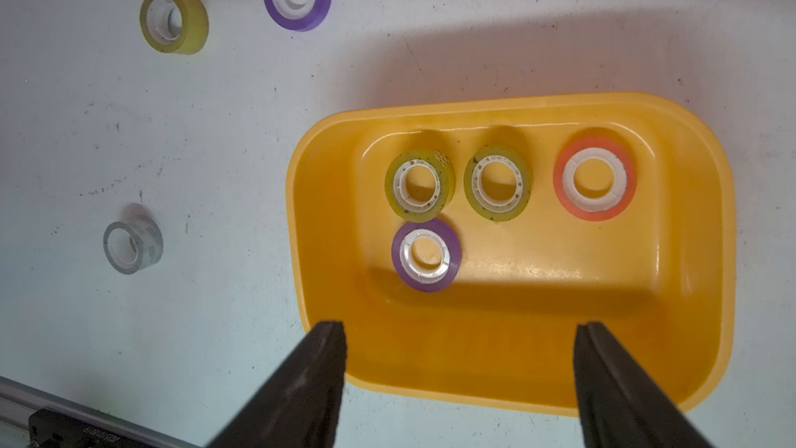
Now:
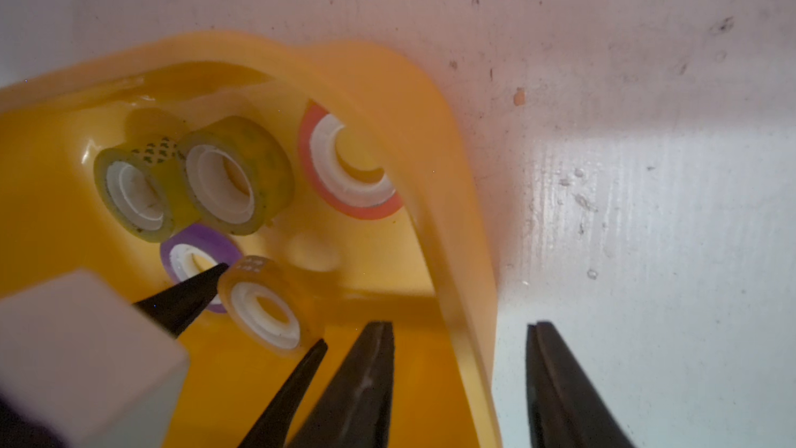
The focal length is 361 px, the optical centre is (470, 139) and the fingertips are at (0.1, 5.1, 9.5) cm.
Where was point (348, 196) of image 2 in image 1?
[578, 203]
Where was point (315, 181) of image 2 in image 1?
[560, 191]
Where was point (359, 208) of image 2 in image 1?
[585, 212]
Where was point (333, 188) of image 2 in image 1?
[570, 197]
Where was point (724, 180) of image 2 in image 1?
out of view
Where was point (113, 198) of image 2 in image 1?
[393, 186]
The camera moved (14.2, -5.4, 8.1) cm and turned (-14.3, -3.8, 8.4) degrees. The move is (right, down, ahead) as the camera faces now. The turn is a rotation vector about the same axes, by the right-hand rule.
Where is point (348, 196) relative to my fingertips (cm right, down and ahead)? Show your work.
Match in image 1: (578, 203)
Lens distortion: small
With the camera's turn undone = (578, 203) rotated by (14.3, 3.8, -8.4) degrees = (605, 94)
Shift in x = 605 - 348 = 257 px
Pixels from centre = 605 - 470 = 135 px
Depth = (focal length × move right - pixels from centre × move ahead) / shift = (361 × 14.2 - 135 × 8.1) / 257 = (5126.2 - 1093.5) / 257 = 4032.7 / 257 = 15.7 cm
Right of the camera ≈ -5.3 cm
Down from the camera ≈ 2.3 cm
From the fingertips = (right, down, depth) - fingertips = (-5.3, 2.3, 15.7) - (0.1, 5.1, 9.5) = (-5.4, -2.8, 6.2) cm
Would closing now pinch that exact spot? no
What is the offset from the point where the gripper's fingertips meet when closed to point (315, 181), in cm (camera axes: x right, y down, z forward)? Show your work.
Match in image 1: (560, 191)
Lens distortion: small
With the camera's turn undone = (560, 191) rotated by (14.3, 3.8, -8.4) degrees = (586, 85)
Shift in x = 586 - 315 = 271 px
Pixels from centre = 586 - 470 = 116 px
Depth = (focal length × move right - pixels from centre × move ahead) / shift = (361 × 14.2 - 116 × 8.1) / 271 = (5126.2 - 939.6) / 271 = 4186.6 / 271 = 15.4 cm
Right of the camera = (x - centre x) × depth / focal length = (315 - 470) × 15.4 / 361 = -6.6 cm
Down from the camera = (y - centre y) × depth / focal length = (181 - 139) × 15.4 / 361 = 1.8 cm
From the fingertips = (right, down, depth) - fingertips = (-6.6, 1.8, 15.4) - (0.1, 5.1, 9.5) = (-6.7, -3.3, 5.9) cm
Would closing now pinch that exact spot? no
